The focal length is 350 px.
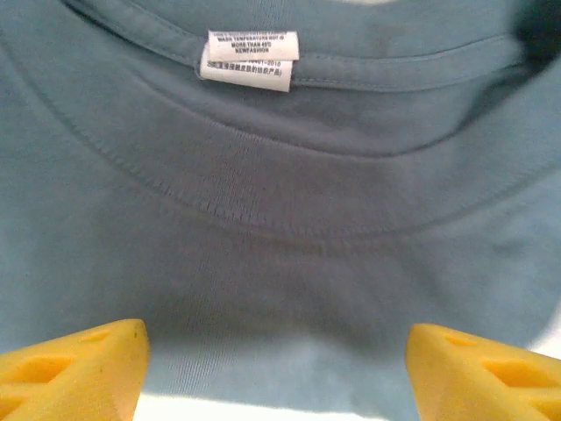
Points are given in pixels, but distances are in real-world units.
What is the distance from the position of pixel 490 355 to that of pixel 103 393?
0.082 m

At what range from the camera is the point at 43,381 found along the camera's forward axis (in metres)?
0.074

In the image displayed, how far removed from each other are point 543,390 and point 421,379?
3.0 cm

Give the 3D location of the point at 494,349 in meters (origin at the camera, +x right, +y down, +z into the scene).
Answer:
(0.048, 0.030, 0.074)

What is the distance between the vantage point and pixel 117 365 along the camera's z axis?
0.258 feet

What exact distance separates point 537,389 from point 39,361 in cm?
9.7

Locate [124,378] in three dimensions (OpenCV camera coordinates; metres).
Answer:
(-0.036, 0.040, 0.082)

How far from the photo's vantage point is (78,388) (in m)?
0.064

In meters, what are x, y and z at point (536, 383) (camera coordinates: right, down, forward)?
(0.052, 0.034, 0.068)

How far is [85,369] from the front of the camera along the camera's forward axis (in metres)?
0.066

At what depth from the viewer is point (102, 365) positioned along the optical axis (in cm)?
7.2

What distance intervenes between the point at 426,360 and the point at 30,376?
89 millimetres

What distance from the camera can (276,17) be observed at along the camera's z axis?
0.137 meters

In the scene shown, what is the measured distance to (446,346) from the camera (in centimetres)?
7.6

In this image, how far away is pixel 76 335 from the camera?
81 mm

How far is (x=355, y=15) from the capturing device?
140 mm
